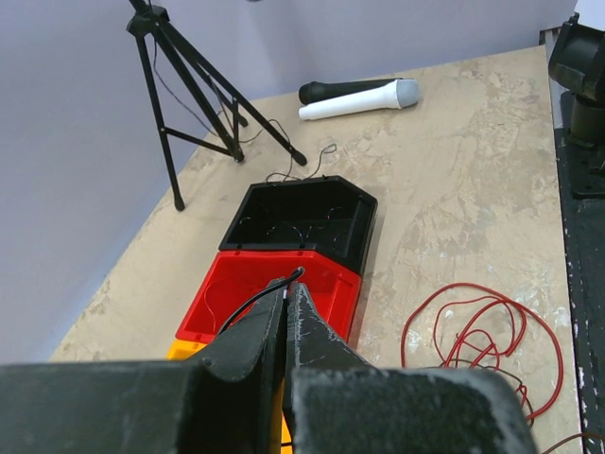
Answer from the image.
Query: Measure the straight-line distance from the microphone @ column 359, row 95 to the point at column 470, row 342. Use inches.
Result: 18.9 inches.
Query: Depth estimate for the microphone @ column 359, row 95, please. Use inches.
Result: 26.5 inches.
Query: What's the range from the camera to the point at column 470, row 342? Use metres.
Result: 0.364 metres.
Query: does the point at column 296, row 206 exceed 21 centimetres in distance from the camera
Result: Yes.
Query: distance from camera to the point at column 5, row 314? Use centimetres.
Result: 56.7 centimetres.
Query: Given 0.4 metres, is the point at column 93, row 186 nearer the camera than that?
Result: No.
